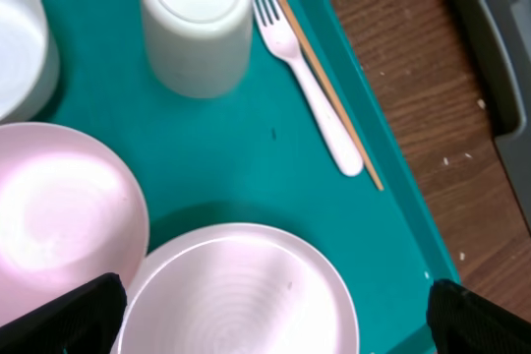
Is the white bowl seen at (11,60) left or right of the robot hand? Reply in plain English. I'd say left.
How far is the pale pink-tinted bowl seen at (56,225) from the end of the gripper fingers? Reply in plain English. I estimate 0.19 m.
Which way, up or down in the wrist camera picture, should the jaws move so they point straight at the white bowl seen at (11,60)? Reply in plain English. Up, in its own frame.
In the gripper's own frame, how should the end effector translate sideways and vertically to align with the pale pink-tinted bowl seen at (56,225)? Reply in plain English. You'd move 0.15 m to the left and 0.05 m down.
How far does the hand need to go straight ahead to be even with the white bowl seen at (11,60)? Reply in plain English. 0.15 m in the pointing direction.
